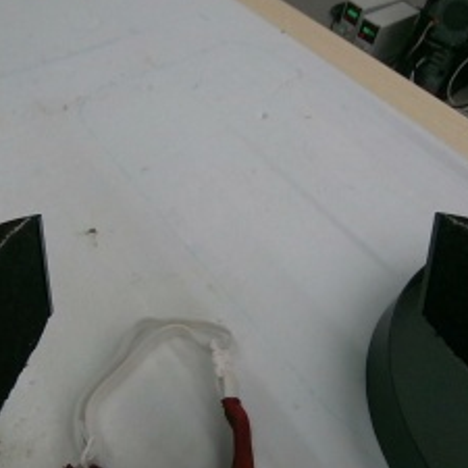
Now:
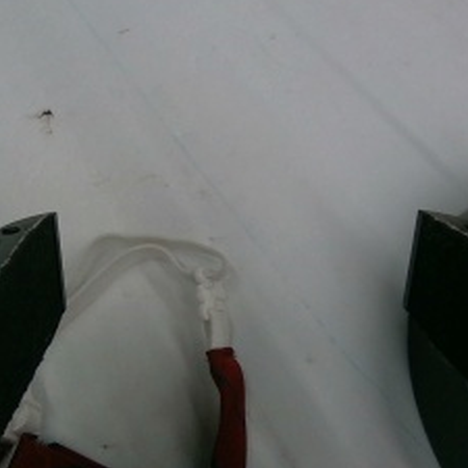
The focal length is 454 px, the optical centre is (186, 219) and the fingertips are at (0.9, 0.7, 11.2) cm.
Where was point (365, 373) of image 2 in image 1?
[337, 415]
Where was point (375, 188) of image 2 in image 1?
[335, 280]
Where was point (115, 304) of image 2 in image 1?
[151, 370]
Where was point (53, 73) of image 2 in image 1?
[95, 201]
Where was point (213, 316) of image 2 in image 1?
[225, 374]
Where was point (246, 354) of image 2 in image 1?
[249, 404]
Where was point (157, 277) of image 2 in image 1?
[180, 350]
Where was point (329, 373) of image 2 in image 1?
[311, 416]
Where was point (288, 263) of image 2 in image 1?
[275, 335]
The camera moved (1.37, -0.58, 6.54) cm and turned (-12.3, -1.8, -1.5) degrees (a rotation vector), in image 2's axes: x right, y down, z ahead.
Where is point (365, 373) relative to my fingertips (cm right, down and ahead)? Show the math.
Same point in image 1: (337, 415)
Lens distortion: small
Without the rotation = (337, 415) rotated by (12.3, 1.8, 1.5) degrees = (339, 313)
Disparity in y = 313 - 373 = -60 px
Pixels from centre = 313 - 219 = 94 px
Depth = (focal length * move down - pixels from centre * move ahead) / disparity = (454 * (-0.58) - 94 * 6.54) / (-60) = (-263.32 - 614.76) / (-60) = -878.08 / (-60) = 14.6 cm
Right of the camera = (x - centre x) * depth / focal length = (365 - 186) * 14.6 / 454 = 5.8 cm
Down from the camera = (y - centre y) * depth / focal length = (373 - 219) * 14.6 / 454 = 5.0 cm
From the fingertips = (right, down, depth) - fingertips = (5.8, 5.0, 14.6) - (0.9, 0.7, 11.2) = (4.9, 4.3, 3.4) cm
If I closed now, would that point be between the fingertips? no
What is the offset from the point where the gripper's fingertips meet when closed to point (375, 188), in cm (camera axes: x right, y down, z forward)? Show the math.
Same point in image 1: (335, 280)
Lens distortion: small
Without the rotation = (335, 280) rotated by (12.3, 1.8, 1.5) degrees = (350, 186)
Disparity in x = 350 - 375 = -25 px
Pixels from centre = 350 - 186 = 164 px
Depth = (focal length * move right - pixels from centre * move ahead) / disparity = (454 * 1.37 - 164 * 6.54) / (-25) = (621.98 - 1072.56) / (-25) = -450.58 / (-25) = 18.0 cm
Right of the camera = (x - centre x) * depth / focal length = (375 - 186) * 18.0 / 454 = 7.5 cm
Down from the camera = (y - centre y) * depth / focal length = (188 - 219) * 18.0 / 454 = -1.2 cm
From the fingertips = (right, down, depth) - fingertips = (7.5, -1.2, 18.0) - (0.9, 0.7, 11.2) = (6.6, -1.9, 6.8) cm
If I closed now, would that point be between the fingertips? no
